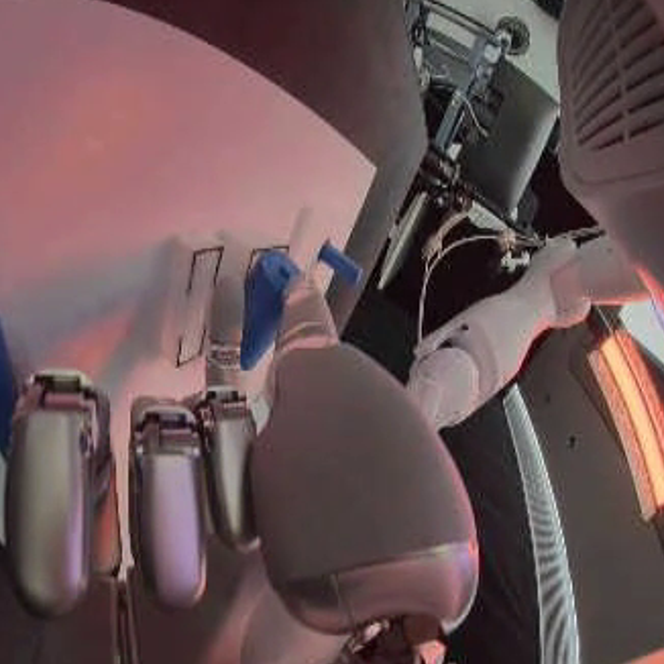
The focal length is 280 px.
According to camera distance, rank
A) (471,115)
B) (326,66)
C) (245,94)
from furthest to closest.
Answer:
(471,115), (326,66), (245,94)

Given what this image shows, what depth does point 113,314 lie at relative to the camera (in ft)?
0.285

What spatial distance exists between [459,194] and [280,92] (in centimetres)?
75.1

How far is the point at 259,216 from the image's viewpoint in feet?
0.509

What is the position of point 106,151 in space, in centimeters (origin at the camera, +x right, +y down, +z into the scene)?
(-6.6, -4.9, 6.0)

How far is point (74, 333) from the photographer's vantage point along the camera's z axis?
7.1cm

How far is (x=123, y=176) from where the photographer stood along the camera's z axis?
0.226 ft

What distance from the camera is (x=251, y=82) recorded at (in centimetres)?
10.2

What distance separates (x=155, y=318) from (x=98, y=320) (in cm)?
3.2

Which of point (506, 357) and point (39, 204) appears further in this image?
point (506, 357)

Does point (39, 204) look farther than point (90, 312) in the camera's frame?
No

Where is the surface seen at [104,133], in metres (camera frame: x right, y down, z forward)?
(-0.065, -0.052, 0.056)

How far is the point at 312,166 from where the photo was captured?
0.605 ft

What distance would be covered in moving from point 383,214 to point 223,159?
1.411ft

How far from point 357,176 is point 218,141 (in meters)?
0.196

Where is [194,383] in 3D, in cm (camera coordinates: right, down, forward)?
(-9.3, 2.8, 16.9)

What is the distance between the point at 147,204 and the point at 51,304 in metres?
0.046

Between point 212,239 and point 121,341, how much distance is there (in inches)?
2.38

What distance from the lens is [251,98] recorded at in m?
0.107

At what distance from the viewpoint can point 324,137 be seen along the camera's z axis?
0.595ft

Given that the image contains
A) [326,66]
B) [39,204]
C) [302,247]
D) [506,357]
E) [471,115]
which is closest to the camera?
[39,204]

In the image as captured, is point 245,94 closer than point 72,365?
No

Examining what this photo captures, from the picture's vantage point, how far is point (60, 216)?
0.173 ft
